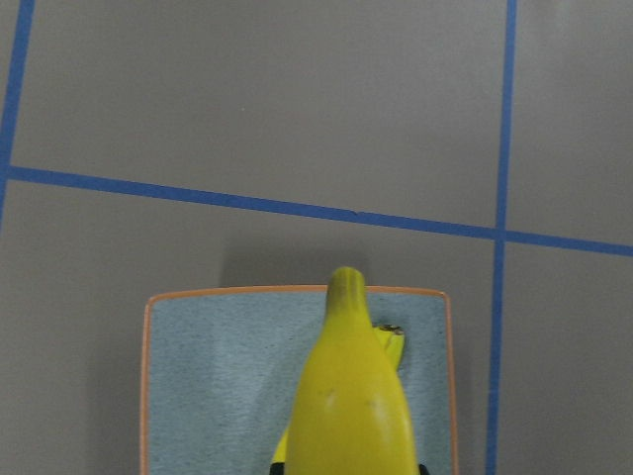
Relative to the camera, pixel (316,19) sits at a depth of 39.4 cm.
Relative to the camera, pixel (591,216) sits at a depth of 43.3 cm.
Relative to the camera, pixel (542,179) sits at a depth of 42.6 cm.
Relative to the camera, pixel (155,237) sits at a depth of 35.7 cm.
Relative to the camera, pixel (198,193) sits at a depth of 36.5 cm.
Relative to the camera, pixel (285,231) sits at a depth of 37.6 cm.
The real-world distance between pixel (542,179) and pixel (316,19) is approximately 25.0 cm.
